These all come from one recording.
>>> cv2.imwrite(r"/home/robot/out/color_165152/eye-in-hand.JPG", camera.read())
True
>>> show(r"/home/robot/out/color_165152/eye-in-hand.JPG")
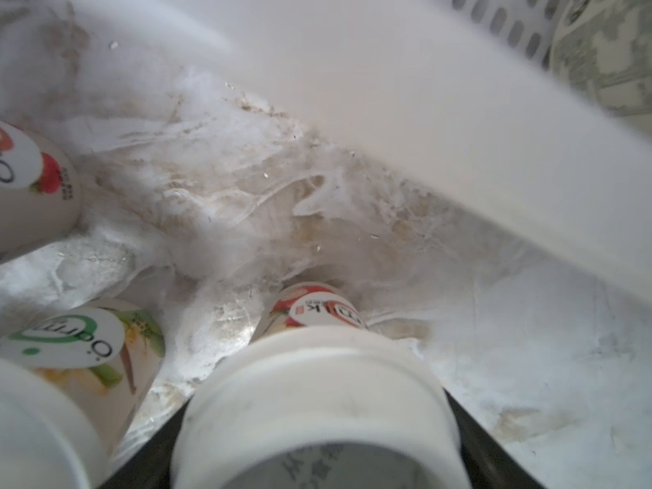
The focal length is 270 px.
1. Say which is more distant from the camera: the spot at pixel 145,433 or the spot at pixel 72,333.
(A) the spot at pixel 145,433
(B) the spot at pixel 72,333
A
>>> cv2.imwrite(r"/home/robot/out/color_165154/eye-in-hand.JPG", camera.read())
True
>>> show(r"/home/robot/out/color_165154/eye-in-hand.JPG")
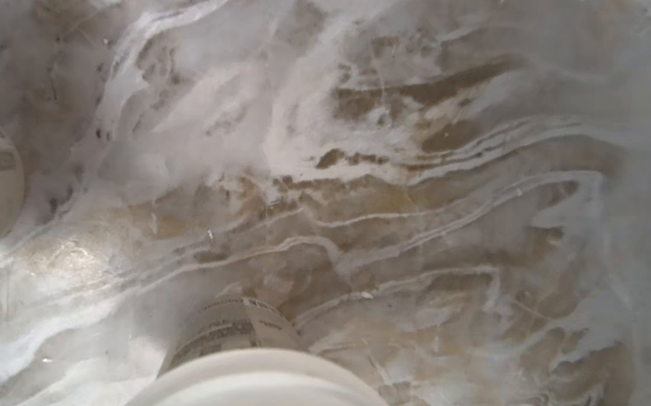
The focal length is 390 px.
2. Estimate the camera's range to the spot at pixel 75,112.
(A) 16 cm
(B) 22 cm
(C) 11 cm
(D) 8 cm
C
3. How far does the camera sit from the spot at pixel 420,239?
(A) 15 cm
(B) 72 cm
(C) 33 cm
A
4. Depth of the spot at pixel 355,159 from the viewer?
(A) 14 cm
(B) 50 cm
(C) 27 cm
A
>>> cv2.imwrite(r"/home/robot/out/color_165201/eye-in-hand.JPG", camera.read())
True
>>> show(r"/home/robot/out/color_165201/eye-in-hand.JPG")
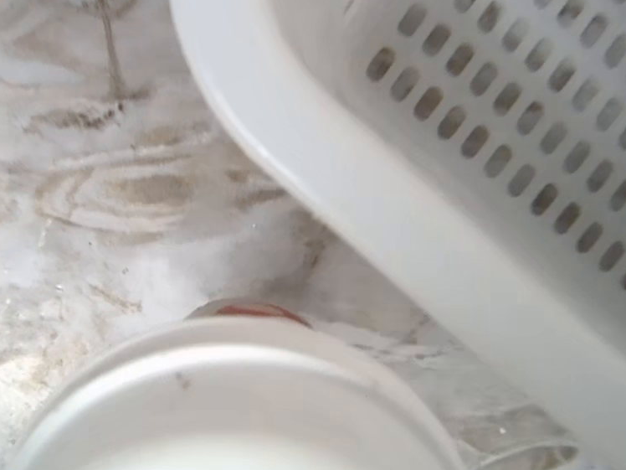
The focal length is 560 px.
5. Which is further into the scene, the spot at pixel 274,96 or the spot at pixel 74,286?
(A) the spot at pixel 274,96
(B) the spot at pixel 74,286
B
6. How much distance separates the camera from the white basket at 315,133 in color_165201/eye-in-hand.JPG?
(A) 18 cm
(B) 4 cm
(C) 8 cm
C
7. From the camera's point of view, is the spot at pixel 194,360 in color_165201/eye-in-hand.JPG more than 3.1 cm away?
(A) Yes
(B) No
A
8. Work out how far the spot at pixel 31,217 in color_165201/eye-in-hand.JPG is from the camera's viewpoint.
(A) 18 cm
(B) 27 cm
A
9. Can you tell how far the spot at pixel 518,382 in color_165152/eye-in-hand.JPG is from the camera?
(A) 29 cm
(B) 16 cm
B
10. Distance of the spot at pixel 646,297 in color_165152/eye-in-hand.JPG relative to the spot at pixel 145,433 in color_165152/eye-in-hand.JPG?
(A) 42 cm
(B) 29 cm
B
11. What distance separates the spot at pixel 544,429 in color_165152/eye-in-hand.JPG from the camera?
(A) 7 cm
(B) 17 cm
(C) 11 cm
B
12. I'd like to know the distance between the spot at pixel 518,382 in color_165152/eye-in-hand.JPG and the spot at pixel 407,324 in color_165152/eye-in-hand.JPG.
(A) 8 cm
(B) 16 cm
A
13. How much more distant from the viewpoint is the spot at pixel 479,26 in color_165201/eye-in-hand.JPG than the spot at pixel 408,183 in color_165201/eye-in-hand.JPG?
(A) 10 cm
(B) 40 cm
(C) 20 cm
A
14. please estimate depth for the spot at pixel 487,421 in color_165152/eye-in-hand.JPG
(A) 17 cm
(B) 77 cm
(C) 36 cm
A
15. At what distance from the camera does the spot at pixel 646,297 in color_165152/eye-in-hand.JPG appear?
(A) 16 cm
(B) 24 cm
A
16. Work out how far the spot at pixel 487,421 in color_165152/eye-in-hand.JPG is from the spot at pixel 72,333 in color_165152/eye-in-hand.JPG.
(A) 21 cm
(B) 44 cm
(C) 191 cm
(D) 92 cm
A
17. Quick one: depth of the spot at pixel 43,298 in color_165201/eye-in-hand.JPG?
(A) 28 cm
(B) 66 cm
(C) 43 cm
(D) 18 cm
D
